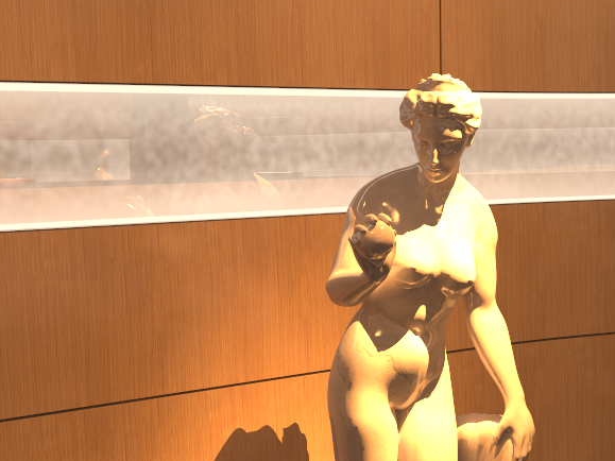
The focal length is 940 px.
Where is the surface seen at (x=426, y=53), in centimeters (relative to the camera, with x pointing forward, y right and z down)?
(322, 41, -60)

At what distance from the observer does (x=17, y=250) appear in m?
2.56

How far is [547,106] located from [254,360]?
1.46m

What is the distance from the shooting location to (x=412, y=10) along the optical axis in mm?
3178

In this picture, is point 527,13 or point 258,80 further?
point 527,13

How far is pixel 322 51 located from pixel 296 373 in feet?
3.39

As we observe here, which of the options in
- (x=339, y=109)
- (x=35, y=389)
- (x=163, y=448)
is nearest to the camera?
(x=35, y=389)

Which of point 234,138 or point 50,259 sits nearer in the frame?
point 50,259

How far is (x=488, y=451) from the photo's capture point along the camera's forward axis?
8.43 ft

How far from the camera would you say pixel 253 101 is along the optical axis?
9.52 ft

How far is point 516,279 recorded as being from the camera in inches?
136

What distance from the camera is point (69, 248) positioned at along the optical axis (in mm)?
2634

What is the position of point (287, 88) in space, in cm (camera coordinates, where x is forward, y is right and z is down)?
(296, -6, -45)

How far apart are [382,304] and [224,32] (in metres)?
0.98

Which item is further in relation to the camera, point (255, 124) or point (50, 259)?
point (255, 124)

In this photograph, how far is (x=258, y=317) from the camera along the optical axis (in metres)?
2.95

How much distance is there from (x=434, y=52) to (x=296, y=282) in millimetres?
935

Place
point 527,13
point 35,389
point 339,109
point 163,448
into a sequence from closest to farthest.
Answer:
1. point 35,389
2. point 163,448
3. point 339,109
4. point 527,13

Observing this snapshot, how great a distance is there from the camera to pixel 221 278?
2875mm

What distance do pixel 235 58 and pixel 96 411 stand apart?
112 cm

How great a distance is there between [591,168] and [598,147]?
9 cm

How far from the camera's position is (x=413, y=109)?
237 centimetres

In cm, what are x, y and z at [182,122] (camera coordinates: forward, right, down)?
(279, -37, -32)
